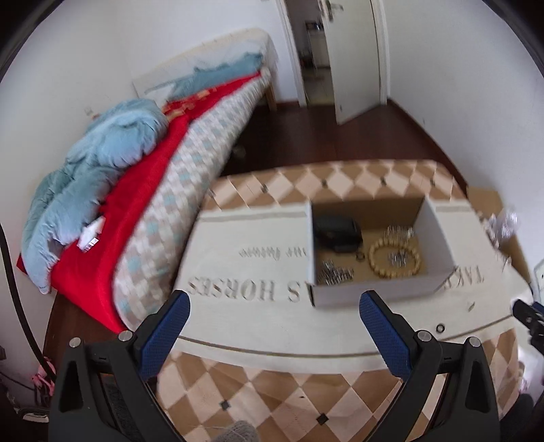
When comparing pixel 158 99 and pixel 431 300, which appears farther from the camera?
pixel 158 99

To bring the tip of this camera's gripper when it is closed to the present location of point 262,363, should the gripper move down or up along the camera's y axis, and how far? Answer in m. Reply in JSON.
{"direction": "down", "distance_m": 0.129}

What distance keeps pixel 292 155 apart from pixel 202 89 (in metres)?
0.98

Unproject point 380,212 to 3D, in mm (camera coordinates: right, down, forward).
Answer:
(155, -27, 274)

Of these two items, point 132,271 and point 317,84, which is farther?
point 317,84

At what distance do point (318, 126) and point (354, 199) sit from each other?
1.48 meters

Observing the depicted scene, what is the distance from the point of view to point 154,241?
0.39m

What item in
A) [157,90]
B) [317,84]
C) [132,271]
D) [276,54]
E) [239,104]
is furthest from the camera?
[317,84]

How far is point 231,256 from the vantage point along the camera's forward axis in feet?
1.09

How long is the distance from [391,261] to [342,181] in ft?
0.63

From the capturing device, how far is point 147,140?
548 millimetres

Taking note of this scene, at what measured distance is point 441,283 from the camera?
0.639 feet

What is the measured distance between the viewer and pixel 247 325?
25.7cm

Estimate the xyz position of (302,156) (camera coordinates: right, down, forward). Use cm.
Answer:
(18.4, -46.9, 125.7)

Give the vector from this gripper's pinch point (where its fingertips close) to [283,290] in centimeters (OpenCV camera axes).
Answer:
(1.4, 4.8, 14.9)

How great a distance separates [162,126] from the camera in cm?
60.2

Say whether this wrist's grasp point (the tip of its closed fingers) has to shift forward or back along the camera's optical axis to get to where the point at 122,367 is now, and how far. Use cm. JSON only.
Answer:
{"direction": "back", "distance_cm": 8.6}

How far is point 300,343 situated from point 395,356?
188 millimetres

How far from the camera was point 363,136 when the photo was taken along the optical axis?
1.30 meters

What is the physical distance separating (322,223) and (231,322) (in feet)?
0.60

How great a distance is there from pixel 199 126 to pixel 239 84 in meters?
0.65

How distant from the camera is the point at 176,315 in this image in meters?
0.09

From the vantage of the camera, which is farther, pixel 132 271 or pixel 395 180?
pixel 395 180

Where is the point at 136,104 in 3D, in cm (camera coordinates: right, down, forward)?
(-71.6, -65.8, 76.8)

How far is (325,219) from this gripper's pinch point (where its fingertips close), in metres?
0.17

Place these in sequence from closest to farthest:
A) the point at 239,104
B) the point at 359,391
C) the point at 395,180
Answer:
the point at 359,391, the point at 395,180, the point at 239,104

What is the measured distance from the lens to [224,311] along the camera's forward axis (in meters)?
0.28
